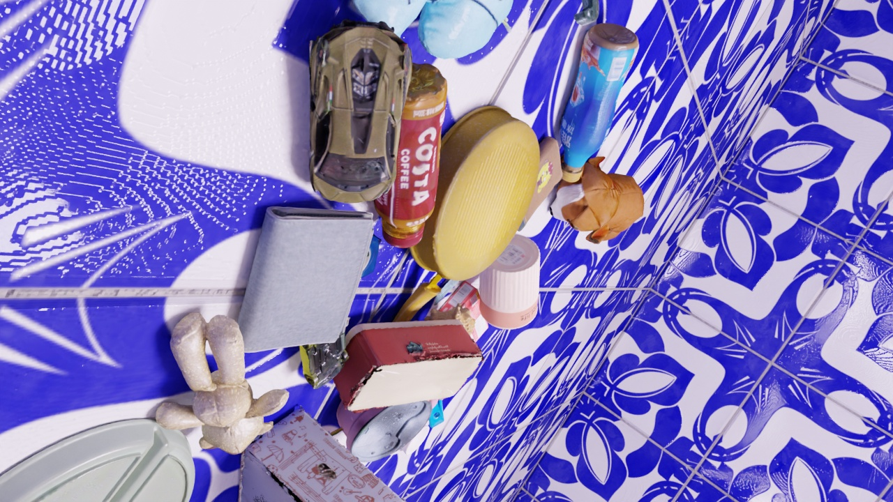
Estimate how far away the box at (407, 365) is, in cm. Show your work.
Edges: (333, 379), (482, 357)
Physical size ≈ 17.2 cm
Apparent size = √((482 - 333)² + (379 - 357)²) = 151 px
Focal length ≈ 640 px
Distance from the camera = focal length · physical size / apparent size = 640 · 17.2 / 151 = 72.9 cm
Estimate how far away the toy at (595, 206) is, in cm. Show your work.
Edges: (561, 181), (628, 228)
Physical size ≈ 12.9 cm
Apparent size = √((628 - 561)² + (228 - 181)²) = 82 px
Distance from the camera = focal length · physical size / apparent size = 640 · 12.9 / 82 = 100.7 cm
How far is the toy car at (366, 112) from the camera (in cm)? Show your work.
Edges: (360, 21), (360, 203)
Physical size ≈ 13.2 cm
Apparent size = 203 - 21 = 182 px
Distance from the camera = focal length · physical size / apparent size = 640 · 13.2 / 182 = 46.4 cm
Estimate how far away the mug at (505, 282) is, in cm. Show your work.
Edges: (515, 235), (511, 329)
Physical size ≈ 12.9 cm
Apparent size = √((515 - 511)² + (329 - 235)²) = 94 px
Distance from the camera = focal length · physical size / apparent size = 640 · 12.9 / 94 = 87.8 cm
